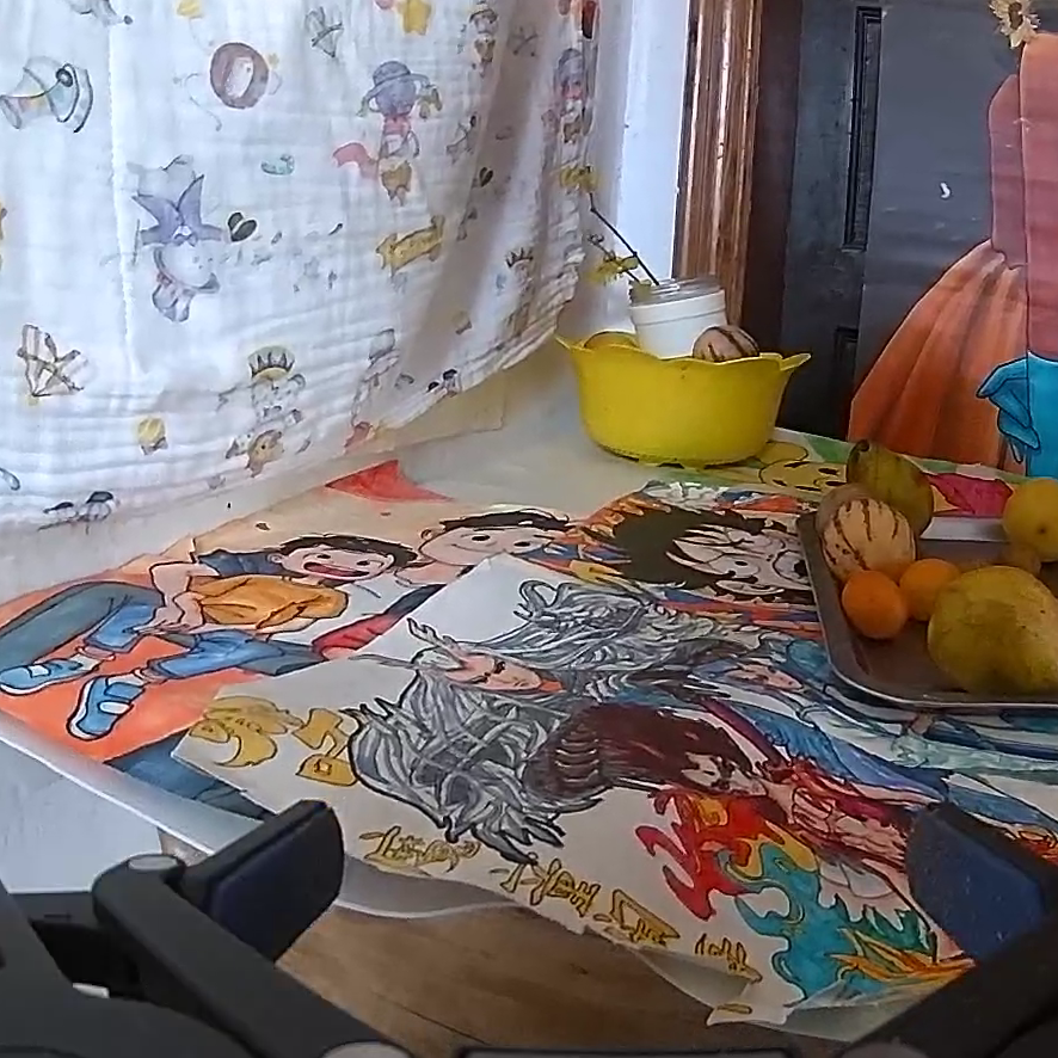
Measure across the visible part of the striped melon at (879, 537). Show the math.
True size ≈ 5.0 cm
Edges: (822, 542), (914, 534)
Size in pixels = √((914 - 822)² + (542 - 534)²) = 92 px
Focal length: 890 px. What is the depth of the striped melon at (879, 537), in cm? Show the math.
Depth = focal length · true size / size in pixels = 890 · 5.0 / 92 = 48.4 cm
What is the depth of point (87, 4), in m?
0.253
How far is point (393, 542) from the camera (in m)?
0.493
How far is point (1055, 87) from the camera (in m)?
0.852
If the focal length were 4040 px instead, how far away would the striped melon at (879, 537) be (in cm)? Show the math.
Depth = focal length · true size / size in pixels = 4040 · 5.0 / 92 = 219.6 cm
